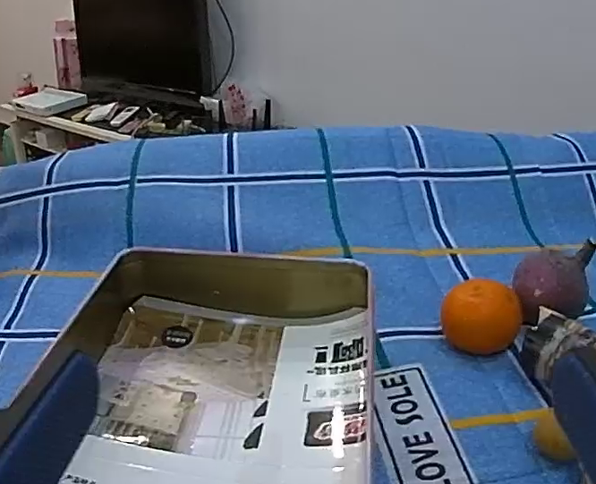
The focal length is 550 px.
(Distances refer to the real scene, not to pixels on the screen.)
How far apart, point to point, are the spot at pixel (483, 226) and the spot at pixel (151, 174)? A rough figure will do. -> 266 mm
What's the distance from my viewpoint to the spot at pixel (51, 468)? A rough figure will do. -> 88 mm
Which one's further back, the spot at pixel (336, 309) or the spot at pixel (90, 7)? -> the spot at pixel (90, 7)
Not the pixel distance, the real one: how far is the spot at pixel (51, 468) from the spot at pixel (18, 317)? A rough figure will do. -> 281 mm
what is distance between the spot at pixel (90, 7) and the spot at pixel (336, 309)
A rough figure will do. -> 2084 mm
